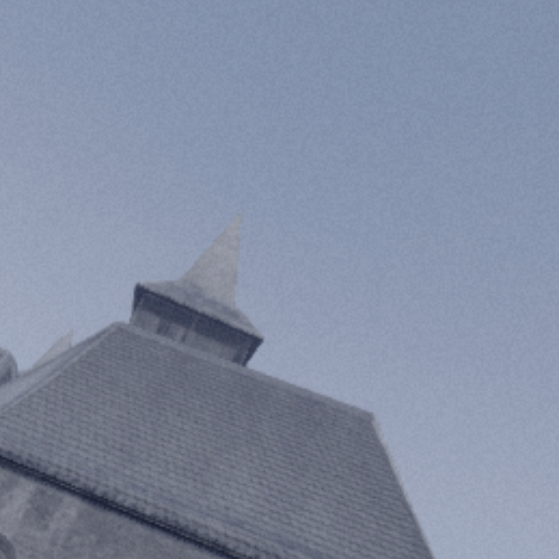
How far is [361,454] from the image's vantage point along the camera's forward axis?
15.2m

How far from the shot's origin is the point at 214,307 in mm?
23054

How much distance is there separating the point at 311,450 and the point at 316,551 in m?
2.94

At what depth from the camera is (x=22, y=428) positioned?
13.1 metres

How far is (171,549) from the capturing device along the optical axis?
38.4 feet

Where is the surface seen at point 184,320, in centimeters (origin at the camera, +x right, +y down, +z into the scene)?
(-315, 148, 2249)

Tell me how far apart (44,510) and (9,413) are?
2.43 m

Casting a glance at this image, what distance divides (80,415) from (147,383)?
77.8 inches

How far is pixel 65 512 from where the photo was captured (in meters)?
11.9

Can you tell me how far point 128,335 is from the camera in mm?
16798

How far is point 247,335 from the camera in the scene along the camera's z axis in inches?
892

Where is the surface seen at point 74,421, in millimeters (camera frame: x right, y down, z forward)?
(-4253, 2983, 13647)

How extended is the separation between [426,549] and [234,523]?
3859 millimetres

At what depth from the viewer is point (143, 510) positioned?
11.8 meters

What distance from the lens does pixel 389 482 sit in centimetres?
1463

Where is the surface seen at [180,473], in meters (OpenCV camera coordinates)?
(-1.98, 3.90, 13.13)

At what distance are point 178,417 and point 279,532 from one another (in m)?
3.60

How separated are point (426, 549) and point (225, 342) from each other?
10975mm
